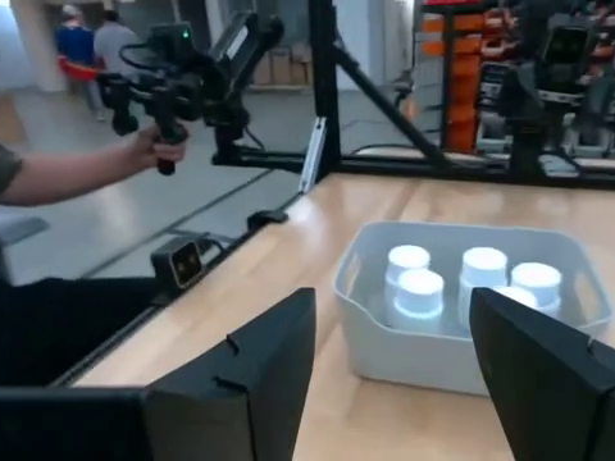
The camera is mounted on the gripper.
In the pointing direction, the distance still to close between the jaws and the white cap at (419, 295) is 18 cm.
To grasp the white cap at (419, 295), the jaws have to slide right.
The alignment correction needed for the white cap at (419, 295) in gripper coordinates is 4 cm right and 10 cm down.
